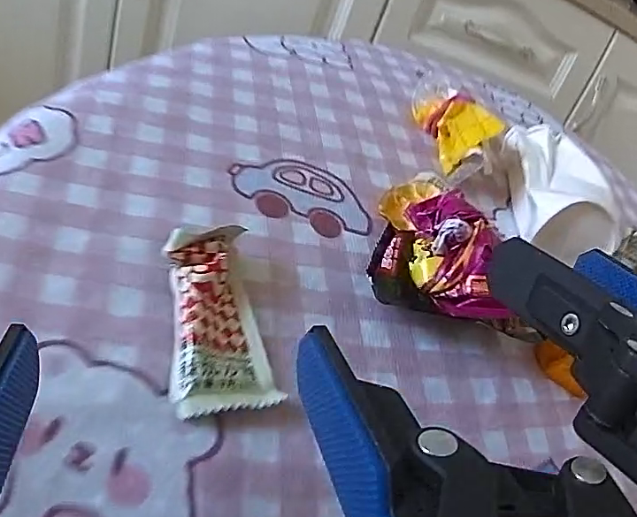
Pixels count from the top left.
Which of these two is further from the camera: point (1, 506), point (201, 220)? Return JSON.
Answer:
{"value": "point (201, 220)"}
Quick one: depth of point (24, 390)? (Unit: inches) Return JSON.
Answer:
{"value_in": 4}
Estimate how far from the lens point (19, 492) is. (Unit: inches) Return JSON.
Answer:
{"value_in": 5}
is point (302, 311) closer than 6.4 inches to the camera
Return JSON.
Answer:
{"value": false}
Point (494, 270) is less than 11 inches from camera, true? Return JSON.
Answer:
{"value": true}
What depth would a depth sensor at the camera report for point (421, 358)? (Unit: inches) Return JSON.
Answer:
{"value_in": 9}
